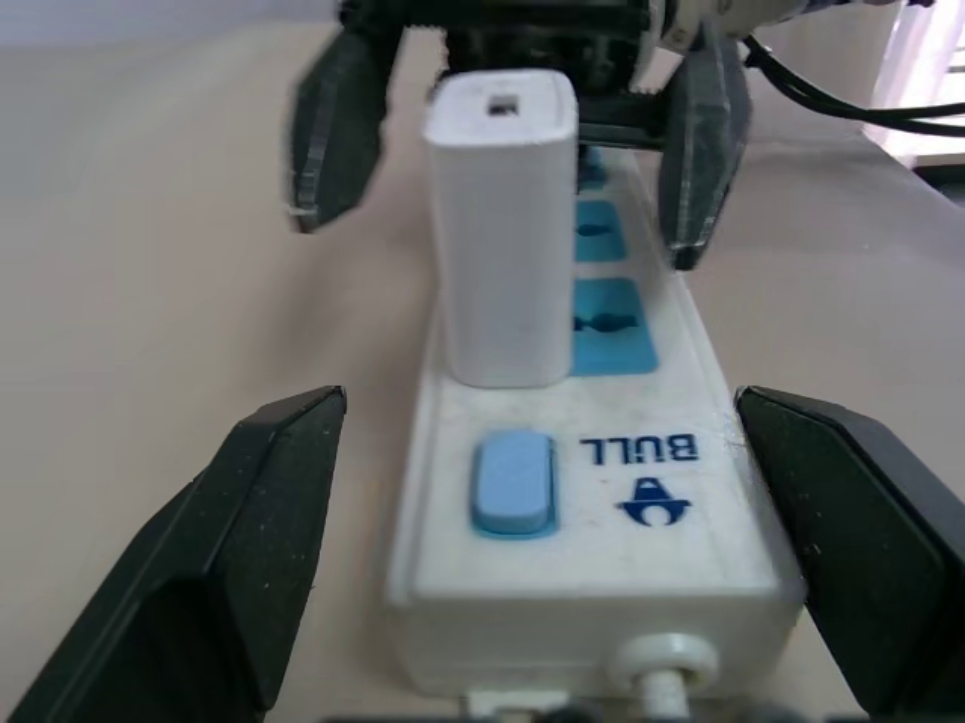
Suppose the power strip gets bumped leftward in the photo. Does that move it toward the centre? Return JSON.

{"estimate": "yes"}

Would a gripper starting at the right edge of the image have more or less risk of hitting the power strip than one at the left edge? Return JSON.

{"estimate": "more"}

